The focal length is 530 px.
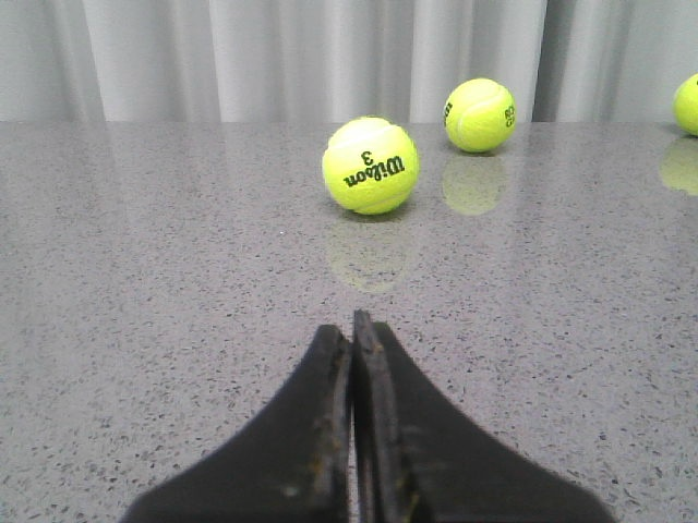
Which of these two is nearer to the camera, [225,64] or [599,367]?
[599,367]

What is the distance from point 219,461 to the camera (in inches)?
2.54

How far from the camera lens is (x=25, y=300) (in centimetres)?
28.6

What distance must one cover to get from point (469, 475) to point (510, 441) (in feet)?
0.478

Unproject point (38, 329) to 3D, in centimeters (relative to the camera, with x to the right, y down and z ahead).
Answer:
(-15.1, 4.5, 26.2)

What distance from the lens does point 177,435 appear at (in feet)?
0.655

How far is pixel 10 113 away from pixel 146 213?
39.0 cm

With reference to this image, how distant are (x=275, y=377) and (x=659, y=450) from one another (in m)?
0.146

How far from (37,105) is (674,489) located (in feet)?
2.358

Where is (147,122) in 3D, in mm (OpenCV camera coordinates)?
(-242, -138, 644)

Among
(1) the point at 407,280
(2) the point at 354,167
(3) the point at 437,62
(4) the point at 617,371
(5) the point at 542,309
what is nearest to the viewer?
(4) the point at 617,371

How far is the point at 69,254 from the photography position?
334mm

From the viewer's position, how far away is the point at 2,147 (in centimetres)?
55.2

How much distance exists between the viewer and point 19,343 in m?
0.252

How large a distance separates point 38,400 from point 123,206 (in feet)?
0.687

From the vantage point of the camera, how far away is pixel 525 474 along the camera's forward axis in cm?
6.3

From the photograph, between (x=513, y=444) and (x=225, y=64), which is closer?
(x=513, y=444)

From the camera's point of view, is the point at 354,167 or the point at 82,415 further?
the point at 354,167

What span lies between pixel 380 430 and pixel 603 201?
1.223ft

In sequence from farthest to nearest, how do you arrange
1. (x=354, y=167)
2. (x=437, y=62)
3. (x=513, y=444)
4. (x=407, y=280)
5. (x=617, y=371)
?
(x=437, y=62) > (x=354, y=167) > (x=407, y=280) > (x=617, y=371) > (x=513, y=444)

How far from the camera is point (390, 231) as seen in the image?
35.6cm

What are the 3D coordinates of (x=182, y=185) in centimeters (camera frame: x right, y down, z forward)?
(-13.8, -4.3, 44.2)

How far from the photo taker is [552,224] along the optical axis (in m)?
0.361
